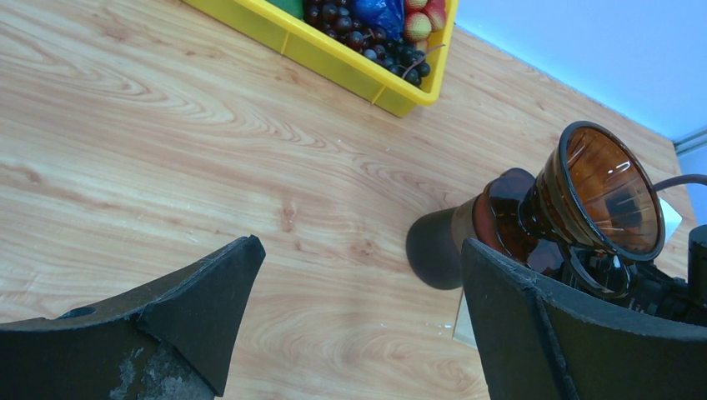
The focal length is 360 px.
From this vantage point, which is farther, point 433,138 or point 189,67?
point 433,138

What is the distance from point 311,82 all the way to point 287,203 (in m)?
0.164

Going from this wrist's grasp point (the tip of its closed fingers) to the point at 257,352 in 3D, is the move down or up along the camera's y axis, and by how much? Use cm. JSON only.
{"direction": "down", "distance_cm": 11.2}

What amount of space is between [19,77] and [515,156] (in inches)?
23.16

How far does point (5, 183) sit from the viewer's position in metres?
0.282

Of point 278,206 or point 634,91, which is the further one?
point 634,91

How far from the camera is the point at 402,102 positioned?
44.7 centimetres

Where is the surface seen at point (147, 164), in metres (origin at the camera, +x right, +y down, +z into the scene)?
(-0.196, -0.036, 0.329)

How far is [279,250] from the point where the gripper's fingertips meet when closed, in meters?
0.217

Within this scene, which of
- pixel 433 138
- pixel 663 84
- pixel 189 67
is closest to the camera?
pixel 189 67

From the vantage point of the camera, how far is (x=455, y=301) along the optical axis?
41.1cm

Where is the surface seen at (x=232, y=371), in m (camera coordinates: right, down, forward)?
(-0.106, 0.140, 0.297)

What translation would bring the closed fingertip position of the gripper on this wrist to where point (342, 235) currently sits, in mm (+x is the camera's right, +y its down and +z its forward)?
(-18, 17, 235)

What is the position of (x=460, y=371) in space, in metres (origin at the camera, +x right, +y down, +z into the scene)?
(0.107, 0.179, 0.381)

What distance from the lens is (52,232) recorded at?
0.282 m

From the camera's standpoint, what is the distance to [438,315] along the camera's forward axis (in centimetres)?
39.5

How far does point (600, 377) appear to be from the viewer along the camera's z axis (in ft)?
0.210

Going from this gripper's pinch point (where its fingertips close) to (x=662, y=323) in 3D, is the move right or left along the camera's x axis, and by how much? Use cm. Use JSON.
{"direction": "right", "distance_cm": 6.0}

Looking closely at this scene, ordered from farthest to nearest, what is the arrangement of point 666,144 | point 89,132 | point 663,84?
point 666,144
point 663,84
point 89,132

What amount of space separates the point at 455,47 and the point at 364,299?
44.5 centimetres

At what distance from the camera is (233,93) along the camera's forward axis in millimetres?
393

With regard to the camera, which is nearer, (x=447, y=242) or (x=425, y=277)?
(x=447, y=242)

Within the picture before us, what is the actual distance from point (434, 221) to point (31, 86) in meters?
0.395

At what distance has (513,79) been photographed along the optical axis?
624 mm

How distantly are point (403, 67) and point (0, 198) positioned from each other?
16.44 inches

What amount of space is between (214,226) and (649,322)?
327 millimetres

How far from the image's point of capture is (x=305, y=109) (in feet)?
1.393
